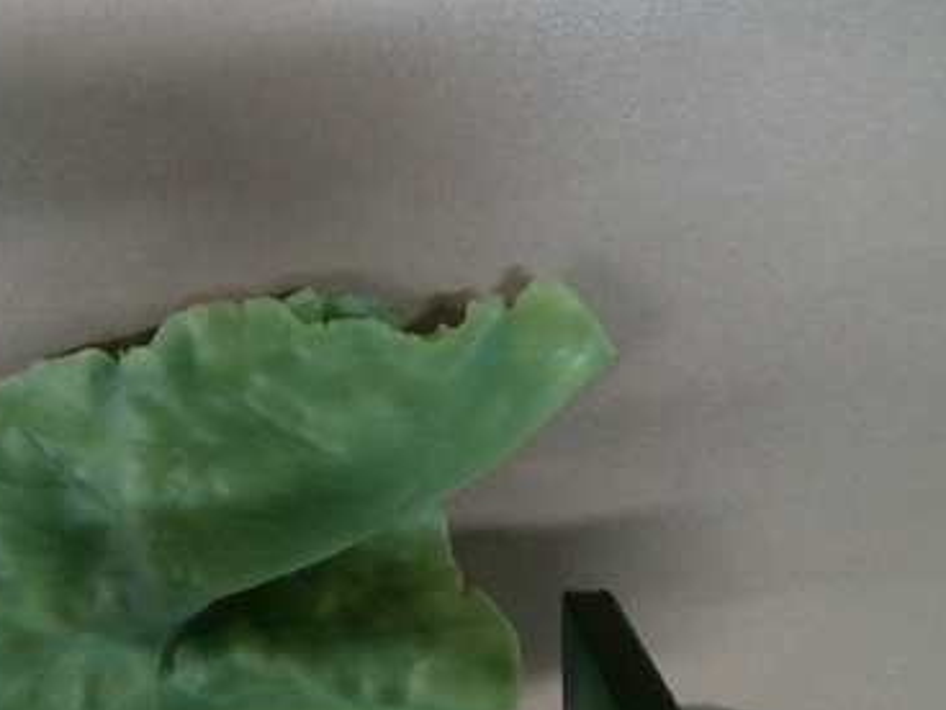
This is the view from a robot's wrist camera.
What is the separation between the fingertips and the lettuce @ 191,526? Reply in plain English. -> The gap between the jaw tips and the lettuce @ 191,526 is about 0.9 inches.
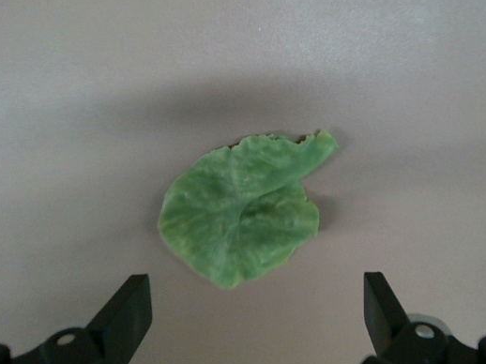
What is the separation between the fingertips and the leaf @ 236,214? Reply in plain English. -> The gap between the jaw tips and the leaf @ 236,214 is about 4.4 inches.
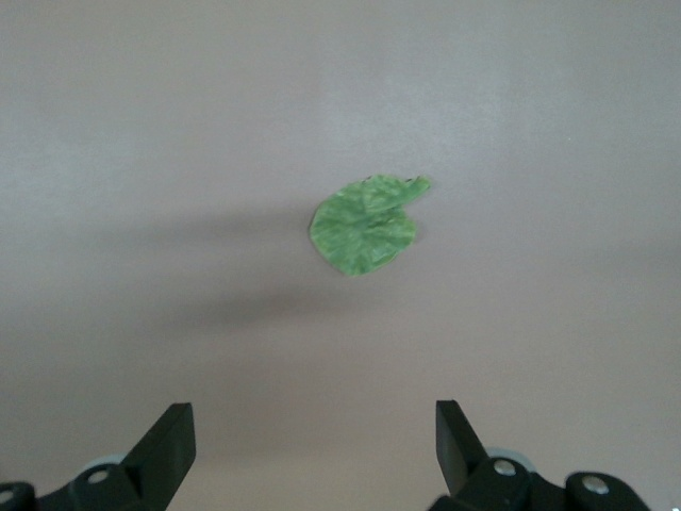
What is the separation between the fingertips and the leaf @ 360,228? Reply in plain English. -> The gap between the jaw tips and the leaf @ 360,228 is about 13.0 inches.
